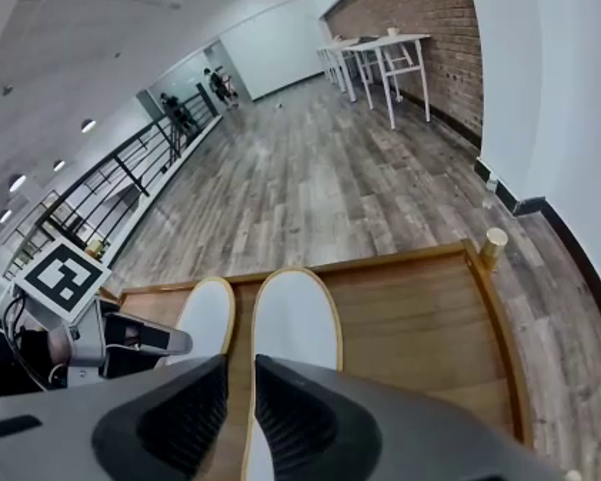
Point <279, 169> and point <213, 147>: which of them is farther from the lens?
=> point <213, 147>
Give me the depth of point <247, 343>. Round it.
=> 25cm
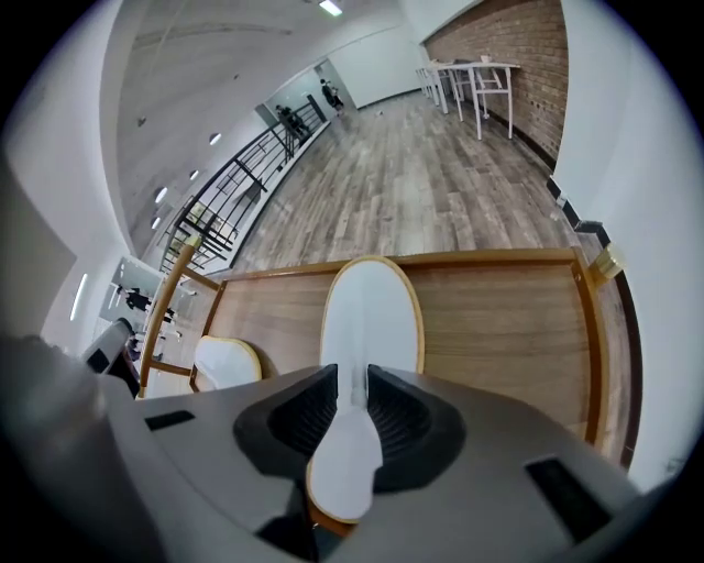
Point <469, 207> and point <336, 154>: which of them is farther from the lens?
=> point <336, 154>
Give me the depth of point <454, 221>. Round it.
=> 89cm
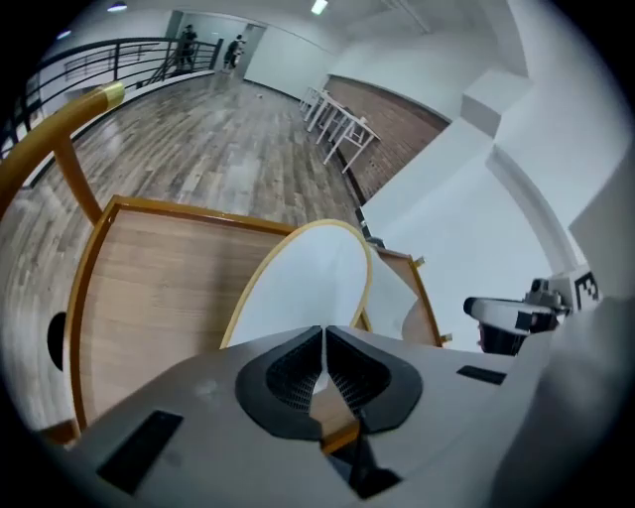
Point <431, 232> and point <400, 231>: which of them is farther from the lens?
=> point <400, 231>
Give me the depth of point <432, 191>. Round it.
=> 104cm
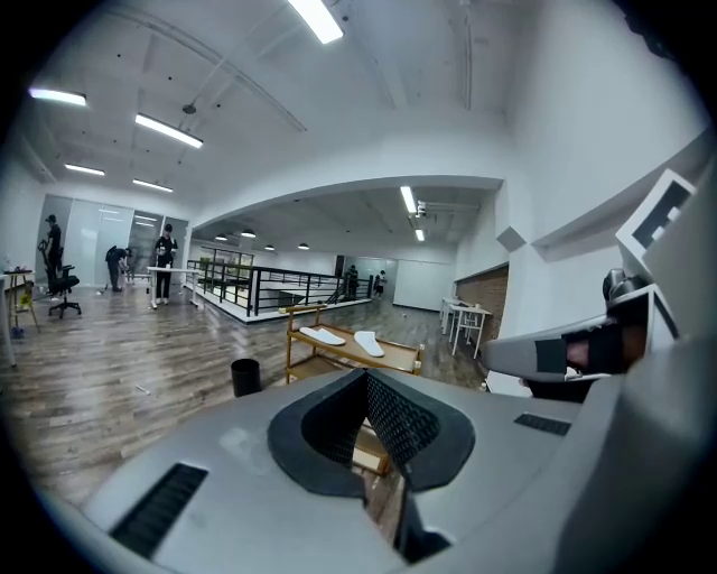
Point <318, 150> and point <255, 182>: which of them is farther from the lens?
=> point <255, 182>
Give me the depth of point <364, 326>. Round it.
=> 363cm
